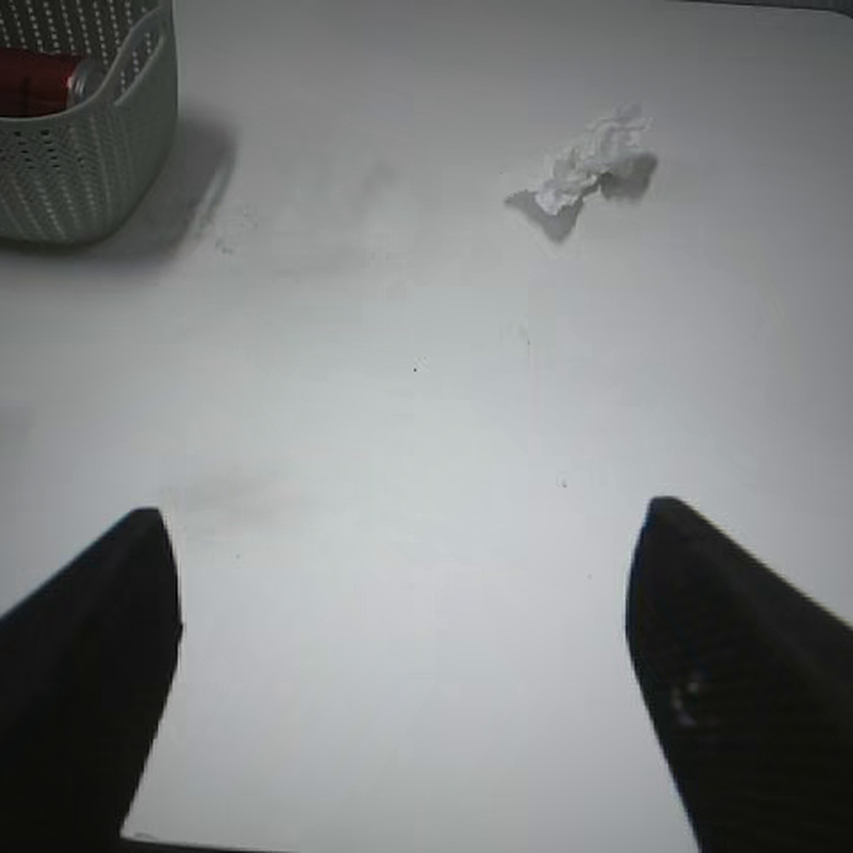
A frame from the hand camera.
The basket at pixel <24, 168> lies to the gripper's left.
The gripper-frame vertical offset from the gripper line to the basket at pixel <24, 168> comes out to 0.001 m up.
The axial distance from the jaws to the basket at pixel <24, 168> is 0.315 m.
